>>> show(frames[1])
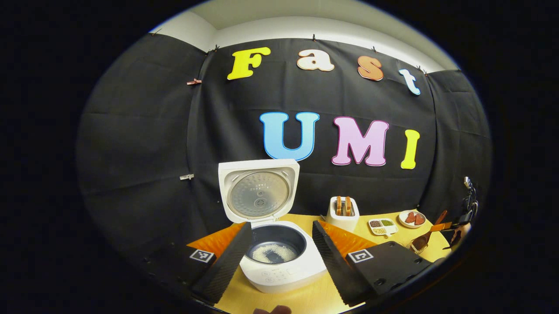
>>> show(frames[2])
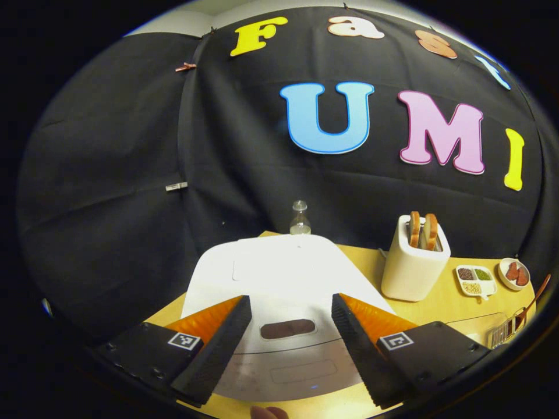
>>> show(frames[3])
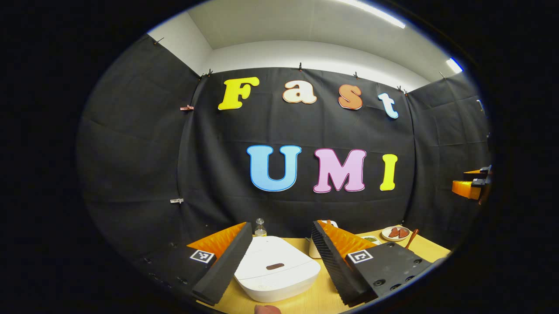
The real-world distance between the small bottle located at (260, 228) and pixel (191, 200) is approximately 55.9cm.
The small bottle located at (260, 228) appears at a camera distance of 63.0cm.
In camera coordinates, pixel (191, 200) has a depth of 80.3cm.
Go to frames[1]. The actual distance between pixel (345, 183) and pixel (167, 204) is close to 109.8cm.
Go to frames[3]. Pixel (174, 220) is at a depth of 67.2cm.
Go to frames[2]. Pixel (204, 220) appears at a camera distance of 87.4cm.
